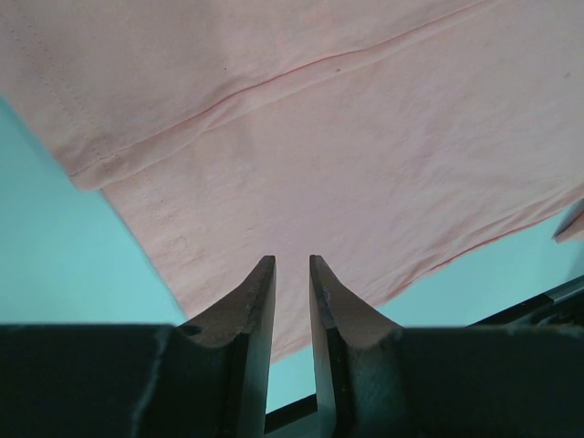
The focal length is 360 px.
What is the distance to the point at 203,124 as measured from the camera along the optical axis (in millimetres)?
181

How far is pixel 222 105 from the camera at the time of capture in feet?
0.589

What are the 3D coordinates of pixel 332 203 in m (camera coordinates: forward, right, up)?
(0.243, 0.025, 0.012)

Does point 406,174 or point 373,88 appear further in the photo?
point 406,174

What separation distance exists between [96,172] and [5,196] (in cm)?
4.3

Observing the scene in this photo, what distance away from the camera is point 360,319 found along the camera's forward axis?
8.3cm

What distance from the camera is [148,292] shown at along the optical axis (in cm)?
22.8

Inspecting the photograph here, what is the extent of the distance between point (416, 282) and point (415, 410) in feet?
1.025

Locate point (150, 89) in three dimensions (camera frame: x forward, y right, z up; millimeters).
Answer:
(164, -67, 61)

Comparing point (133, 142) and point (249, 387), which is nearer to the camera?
point (249, 387)

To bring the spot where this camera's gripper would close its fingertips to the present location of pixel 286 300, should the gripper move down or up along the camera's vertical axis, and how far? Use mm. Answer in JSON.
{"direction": "down", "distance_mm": 44}

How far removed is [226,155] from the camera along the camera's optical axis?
19.7 cm

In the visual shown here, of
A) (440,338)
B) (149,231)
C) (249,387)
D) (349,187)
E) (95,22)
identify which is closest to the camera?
(440,338)

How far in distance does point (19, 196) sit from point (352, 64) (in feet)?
0.596

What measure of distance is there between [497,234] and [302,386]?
0.241 metres

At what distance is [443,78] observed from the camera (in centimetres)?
22.0

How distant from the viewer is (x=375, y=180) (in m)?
0.245

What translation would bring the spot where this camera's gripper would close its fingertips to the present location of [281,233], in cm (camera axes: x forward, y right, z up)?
(9.1, -0.7, 1.0)

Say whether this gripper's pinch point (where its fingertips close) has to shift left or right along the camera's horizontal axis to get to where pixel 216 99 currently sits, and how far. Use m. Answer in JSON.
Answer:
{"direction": "left", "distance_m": 0.037}

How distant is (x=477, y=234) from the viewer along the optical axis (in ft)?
1.060

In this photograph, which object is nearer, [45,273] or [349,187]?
[45,273]

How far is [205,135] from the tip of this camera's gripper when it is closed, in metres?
0.085

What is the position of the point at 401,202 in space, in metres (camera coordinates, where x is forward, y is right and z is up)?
(0.265, 0.079, 0.015)

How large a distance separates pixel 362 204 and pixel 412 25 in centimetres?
11.4

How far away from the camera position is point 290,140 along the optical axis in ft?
0.675

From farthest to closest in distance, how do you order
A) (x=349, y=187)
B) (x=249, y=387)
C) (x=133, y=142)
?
1. (x=349, y=187)
2. (x=133, y=142)
3. (x=249, y=387)

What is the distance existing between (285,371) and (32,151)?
26.6 cm
